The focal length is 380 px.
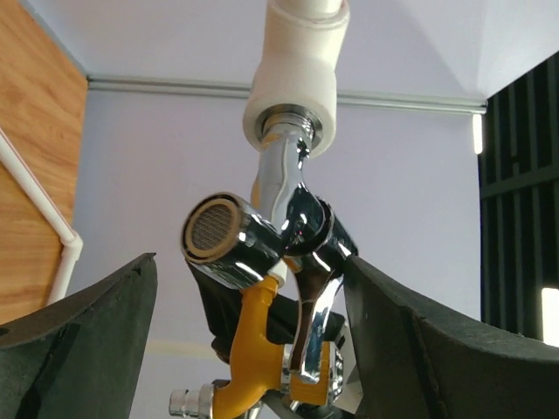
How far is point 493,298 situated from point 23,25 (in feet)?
8.961

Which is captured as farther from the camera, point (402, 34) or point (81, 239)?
point (81, 239)

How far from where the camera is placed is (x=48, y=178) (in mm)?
664

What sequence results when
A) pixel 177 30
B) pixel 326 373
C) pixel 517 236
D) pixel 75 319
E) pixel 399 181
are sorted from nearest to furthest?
pixel 75 319 → pixel 326 373 → pixel 177 30 → pixel 399 181 → pixel 517 236

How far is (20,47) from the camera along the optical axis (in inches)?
21.96

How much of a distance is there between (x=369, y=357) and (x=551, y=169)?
8.299ft

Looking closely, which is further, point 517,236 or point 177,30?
point 517,236

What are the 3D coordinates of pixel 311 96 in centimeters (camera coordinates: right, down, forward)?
(1.2, -4.4, 15.0)

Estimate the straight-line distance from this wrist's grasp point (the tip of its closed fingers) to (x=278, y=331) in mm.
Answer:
153

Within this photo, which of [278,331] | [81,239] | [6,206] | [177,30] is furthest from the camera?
[81,239]

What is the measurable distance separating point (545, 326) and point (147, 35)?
2.391 meters

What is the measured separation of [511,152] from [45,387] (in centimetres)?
285.2

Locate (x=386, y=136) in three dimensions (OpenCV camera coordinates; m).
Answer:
(0.258, -0.177, 0.938)

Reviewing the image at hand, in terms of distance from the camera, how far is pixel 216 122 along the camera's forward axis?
0.898 m

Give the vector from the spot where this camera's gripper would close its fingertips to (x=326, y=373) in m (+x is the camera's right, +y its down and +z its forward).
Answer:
(0.044, 0.094, 0.111)

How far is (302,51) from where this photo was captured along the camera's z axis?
0.501 ft

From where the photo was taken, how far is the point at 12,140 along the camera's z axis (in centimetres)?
55.1

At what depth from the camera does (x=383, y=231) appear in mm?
906

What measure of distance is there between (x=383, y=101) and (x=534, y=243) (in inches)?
71.85

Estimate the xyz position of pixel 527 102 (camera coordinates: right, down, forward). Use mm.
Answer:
(1497, -649, 2384)

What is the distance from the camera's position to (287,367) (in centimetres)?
24.8

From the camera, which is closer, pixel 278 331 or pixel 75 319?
pixel 75 319

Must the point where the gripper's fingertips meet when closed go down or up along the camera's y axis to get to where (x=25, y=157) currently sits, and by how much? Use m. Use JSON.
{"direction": "up", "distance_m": 0.104}

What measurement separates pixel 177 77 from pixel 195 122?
0.109 metres

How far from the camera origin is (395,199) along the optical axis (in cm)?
92.0

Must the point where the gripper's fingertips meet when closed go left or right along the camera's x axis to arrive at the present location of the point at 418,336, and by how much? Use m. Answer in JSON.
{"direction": "right", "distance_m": 0.042}

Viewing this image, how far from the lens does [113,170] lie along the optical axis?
2.812 feet
